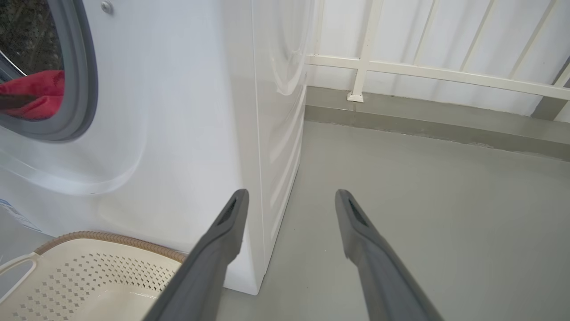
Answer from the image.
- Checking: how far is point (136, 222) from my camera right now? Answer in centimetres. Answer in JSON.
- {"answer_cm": 31.8}
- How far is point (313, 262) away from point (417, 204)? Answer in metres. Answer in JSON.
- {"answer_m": 0.378}
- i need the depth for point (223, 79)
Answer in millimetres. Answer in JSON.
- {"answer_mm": 152}
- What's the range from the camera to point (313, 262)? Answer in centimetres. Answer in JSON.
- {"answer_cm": 48.9}
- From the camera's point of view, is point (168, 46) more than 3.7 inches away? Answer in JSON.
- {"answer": true}
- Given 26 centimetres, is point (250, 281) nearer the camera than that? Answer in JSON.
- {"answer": false}
